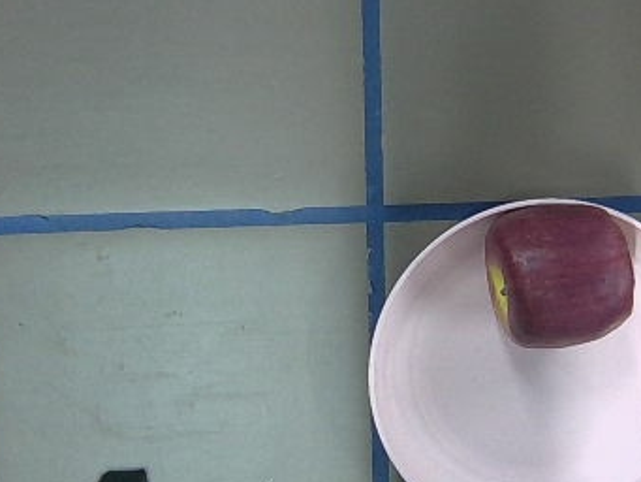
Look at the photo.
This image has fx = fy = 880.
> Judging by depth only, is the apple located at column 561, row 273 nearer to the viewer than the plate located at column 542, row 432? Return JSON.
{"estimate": true}
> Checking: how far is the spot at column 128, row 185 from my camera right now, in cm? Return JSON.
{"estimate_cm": 50.8}
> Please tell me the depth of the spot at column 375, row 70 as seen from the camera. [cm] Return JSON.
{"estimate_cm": 49.5}
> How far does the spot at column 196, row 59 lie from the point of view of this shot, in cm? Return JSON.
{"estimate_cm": 49.8}
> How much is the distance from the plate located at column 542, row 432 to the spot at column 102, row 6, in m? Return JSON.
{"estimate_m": 0.350}
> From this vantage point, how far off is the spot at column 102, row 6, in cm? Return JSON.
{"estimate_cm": 49.6}
